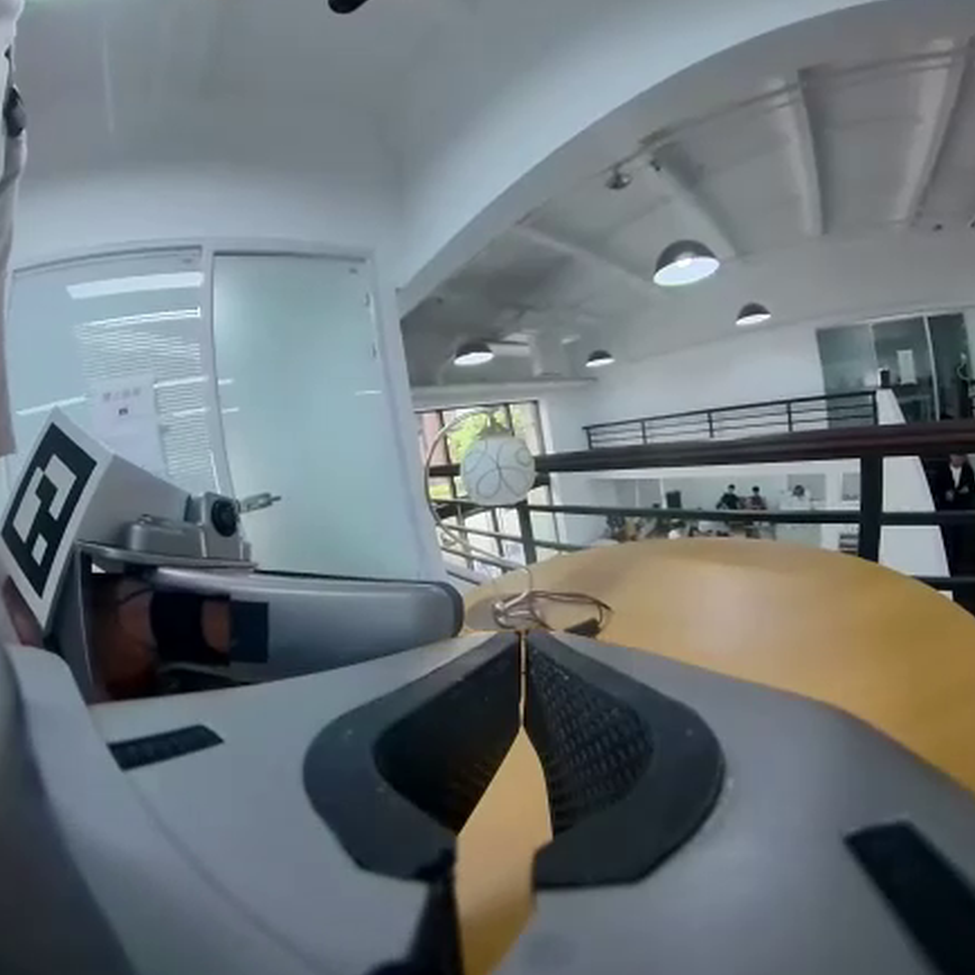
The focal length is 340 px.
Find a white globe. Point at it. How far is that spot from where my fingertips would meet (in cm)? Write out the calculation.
Where the fingertips would meet: pixel (501, 623), depth ≈ 10.7 cm
White globe: pixel (497, 470), depth ≈ 54.2 cm
Forward = object depth − fingertip depth = 54.2 − 10.7 = 43.5 cm
Right of the fingertips ≈ -3.4 cm
Down from the fingertips ≈ -4.2 cm
Distance = √(forward² + right² + down²) = √(43.5² + (-3.4)² + (-4.2)²) = 43.8 cm
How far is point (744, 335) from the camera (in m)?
4.851
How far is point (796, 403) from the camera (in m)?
4.483
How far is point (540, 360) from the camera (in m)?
5.340
